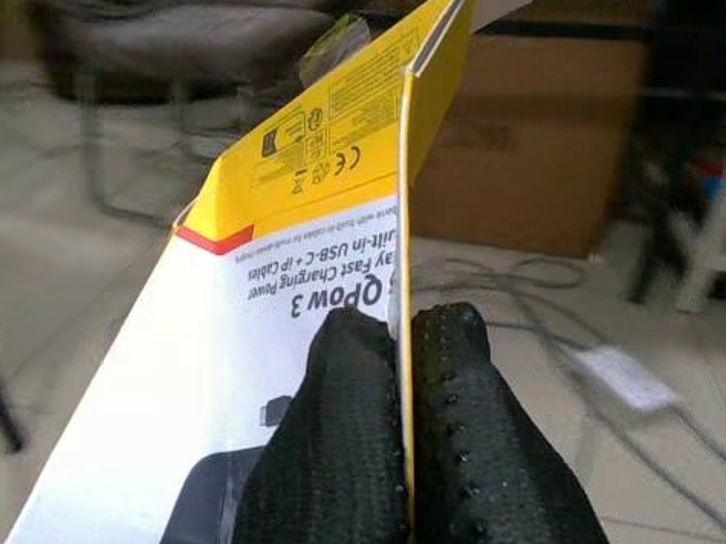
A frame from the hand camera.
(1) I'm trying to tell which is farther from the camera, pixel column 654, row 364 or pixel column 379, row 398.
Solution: pixel column 654, row 364
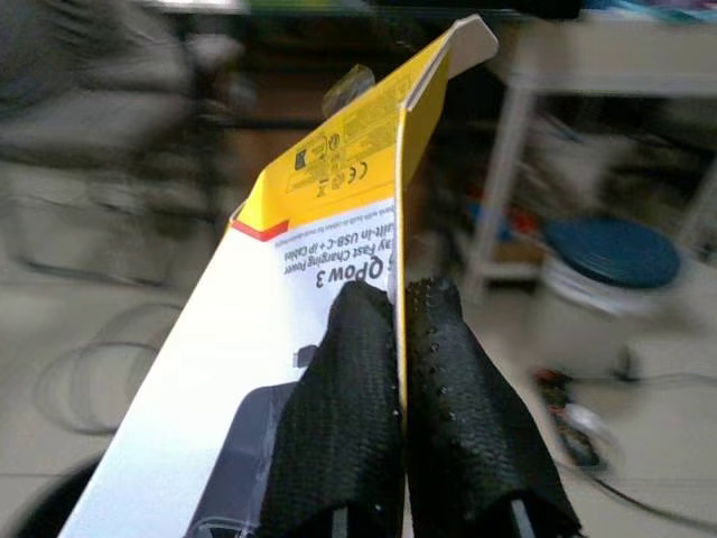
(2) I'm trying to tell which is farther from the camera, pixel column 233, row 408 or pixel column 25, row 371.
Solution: pixel column 25, row 371
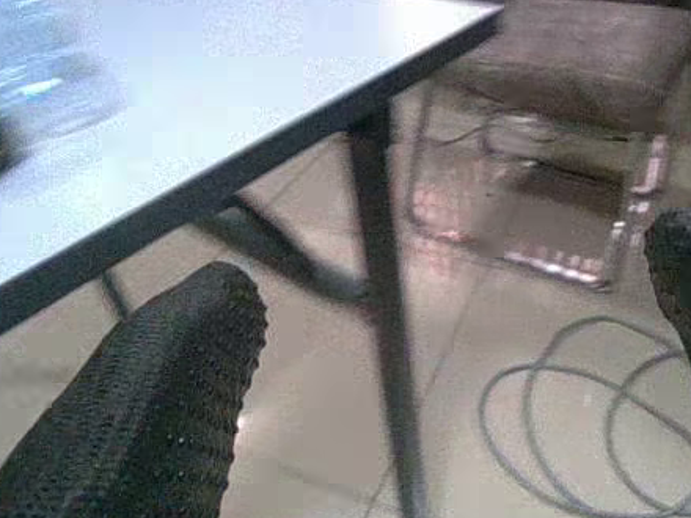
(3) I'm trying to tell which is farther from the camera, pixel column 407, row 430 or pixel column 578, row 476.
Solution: pixel column 578, row 476
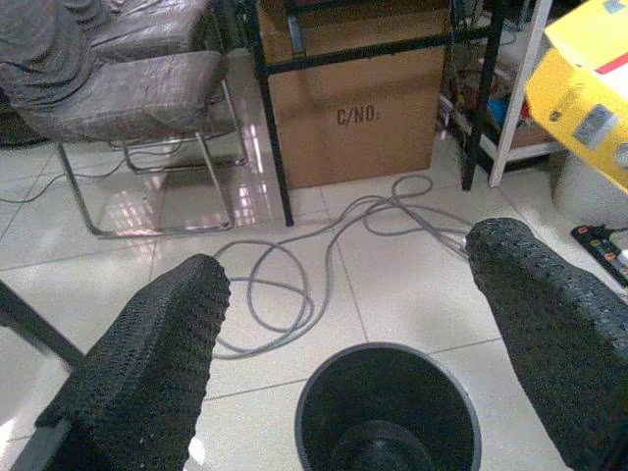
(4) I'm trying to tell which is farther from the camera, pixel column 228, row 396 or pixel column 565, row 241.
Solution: pixel column 565, row 241
